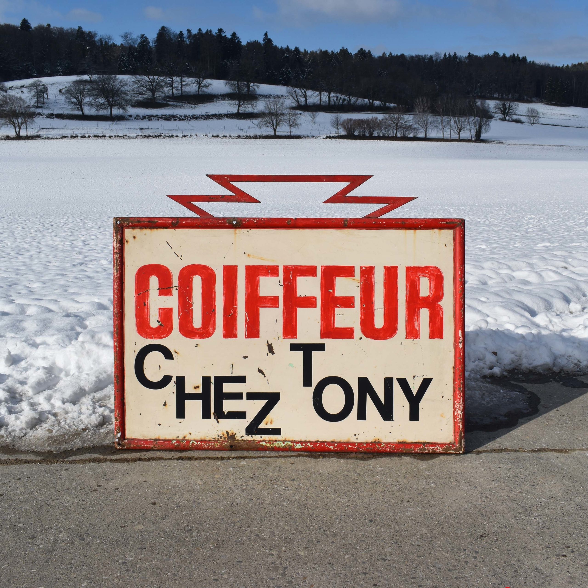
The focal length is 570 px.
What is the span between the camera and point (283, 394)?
283 centimetres

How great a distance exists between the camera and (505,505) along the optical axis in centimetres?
234

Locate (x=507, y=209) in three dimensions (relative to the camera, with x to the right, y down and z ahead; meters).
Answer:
(6.40, -2.54, 16.98)

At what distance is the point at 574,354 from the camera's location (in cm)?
408

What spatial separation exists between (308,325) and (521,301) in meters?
3.14

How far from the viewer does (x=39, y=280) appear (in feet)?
21.7

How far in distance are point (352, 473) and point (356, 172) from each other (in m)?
33.2

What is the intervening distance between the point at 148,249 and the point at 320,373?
1.06 meters

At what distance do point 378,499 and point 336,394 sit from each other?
23.2 inches

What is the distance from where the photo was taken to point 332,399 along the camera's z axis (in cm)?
282

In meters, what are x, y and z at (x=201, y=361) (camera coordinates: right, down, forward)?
(-0.46, 0.34, 2.83)

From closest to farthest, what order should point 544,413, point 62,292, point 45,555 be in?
point 45,555
point 544,413
point 62,292

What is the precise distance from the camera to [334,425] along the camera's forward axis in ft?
9.16

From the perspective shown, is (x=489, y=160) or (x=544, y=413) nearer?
(x=544, y=413)

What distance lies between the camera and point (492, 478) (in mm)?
2543

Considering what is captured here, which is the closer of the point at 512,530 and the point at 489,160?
the point at 512,530

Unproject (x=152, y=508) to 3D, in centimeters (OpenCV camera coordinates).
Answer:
(-58, 88, 233)

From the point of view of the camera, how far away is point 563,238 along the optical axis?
1000cm

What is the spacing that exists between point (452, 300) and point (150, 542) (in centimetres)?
173

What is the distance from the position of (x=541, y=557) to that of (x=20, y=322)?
402 centimetres

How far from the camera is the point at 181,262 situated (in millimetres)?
2832

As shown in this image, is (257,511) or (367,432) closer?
(257,511)

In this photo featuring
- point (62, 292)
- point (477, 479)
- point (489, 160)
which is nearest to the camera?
point (477, 479)
